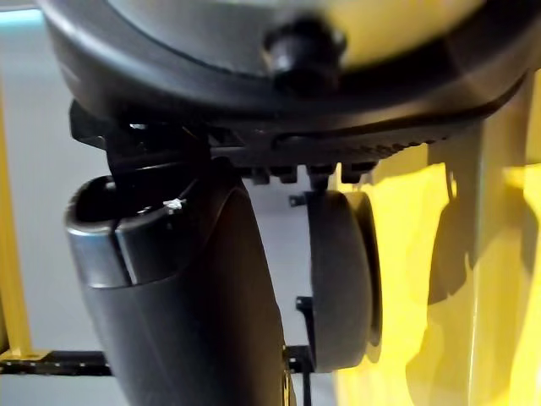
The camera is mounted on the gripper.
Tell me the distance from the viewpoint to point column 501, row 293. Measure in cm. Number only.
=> 7.8
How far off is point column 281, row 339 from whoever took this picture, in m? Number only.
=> 0.094
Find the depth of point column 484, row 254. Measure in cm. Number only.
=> 7.8
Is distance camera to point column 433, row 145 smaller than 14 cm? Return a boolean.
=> True
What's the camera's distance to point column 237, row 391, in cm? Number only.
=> 6.7
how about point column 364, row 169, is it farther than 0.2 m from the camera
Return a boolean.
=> False
